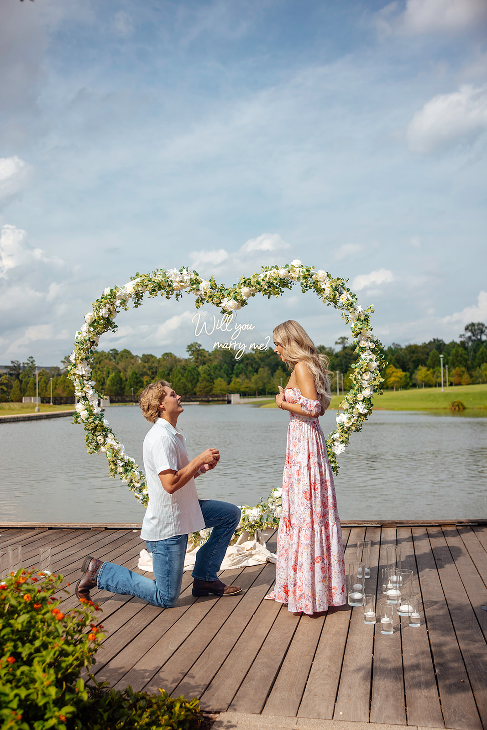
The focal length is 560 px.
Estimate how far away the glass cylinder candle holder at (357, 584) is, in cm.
389.5
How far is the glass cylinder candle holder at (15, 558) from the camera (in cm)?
355.1
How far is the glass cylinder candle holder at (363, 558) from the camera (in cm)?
502.0
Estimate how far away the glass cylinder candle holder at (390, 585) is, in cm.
387.5
